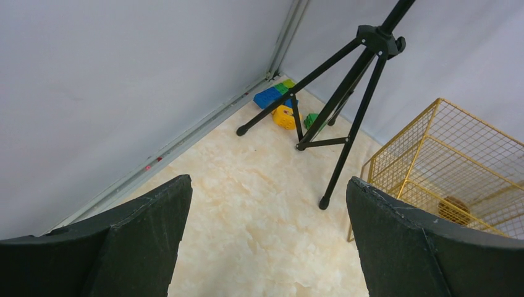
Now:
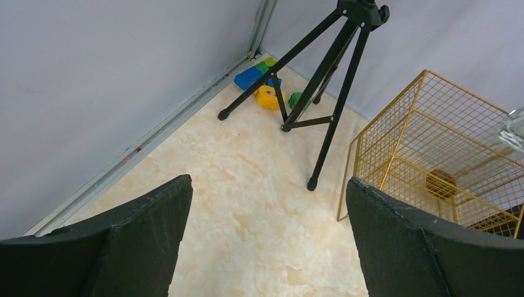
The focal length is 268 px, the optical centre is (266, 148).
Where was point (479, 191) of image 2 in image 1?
[493, 221]
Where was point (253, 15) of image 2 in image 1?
[274, 39]
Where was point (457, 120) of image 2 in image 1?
[471, 149]
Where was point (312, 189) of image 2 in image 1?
[324, 208]
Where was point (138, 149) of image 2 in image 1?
[159, 158]
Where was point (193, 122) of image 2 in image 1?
[212, 136]
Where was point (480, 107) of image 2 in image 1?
[494, 137]
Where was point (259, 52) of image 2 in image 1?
[278, 74]
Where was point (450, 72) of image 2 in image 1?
[463, 102]
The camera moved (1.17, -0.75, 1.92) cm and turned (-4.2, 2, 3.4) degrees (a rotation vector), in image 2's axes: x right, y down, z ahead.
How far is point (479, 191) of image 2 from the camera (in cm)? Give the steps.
Same point in image 1: (493, 221)
Lens distortion: small
Without the rotation = (493, 221) rotated by (4.2, -2, -3.4) degrees = (477, 186)
Disparity in y = 186 - 191 = -5 px, too small to triangulate
Depth by eye ≈ 63.3 cm
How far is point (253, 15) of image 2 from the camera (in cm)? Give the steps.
Same point in image 1: (274, 39)
Lens distortion: small
Without the rotation = (274, 39) rotated by (4.2, -2, -3.4) degrees = (257, 15)
Disparity in x = 257 - 253 = 4 px, too small to triangulate
Depth by eye ≈ 65.2 cm
